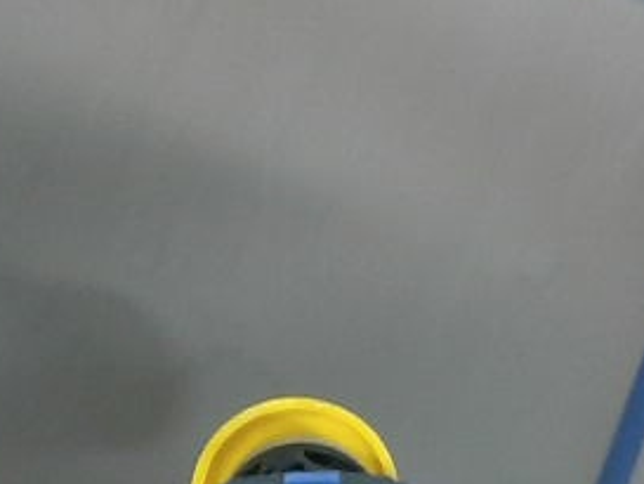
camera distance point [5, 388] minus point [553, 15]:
-70 mm
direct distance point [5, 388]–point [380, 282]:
112 mm
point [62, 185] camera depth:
303 mm
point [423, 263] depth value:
329 mm
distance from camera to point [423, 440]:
318 mm
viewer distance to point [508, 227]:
339 mm
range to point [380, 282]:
324 mm
